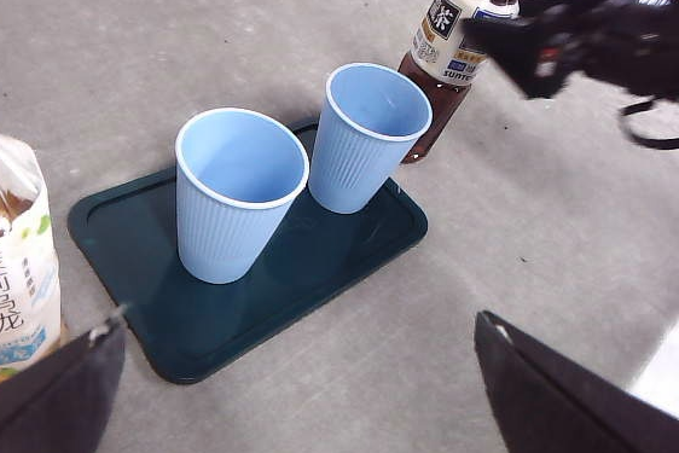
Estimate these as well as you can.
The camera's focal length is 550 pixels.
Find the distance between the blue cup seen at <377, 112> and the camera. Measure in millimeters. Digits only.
454

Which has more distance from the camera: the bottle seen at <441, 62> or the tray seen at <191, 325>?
bottle

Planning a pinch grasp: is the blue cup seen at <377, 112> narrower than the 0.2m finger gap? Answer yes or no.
yes

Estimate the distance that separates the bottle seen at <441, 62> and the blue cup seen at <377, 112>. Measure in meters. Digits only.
0.068

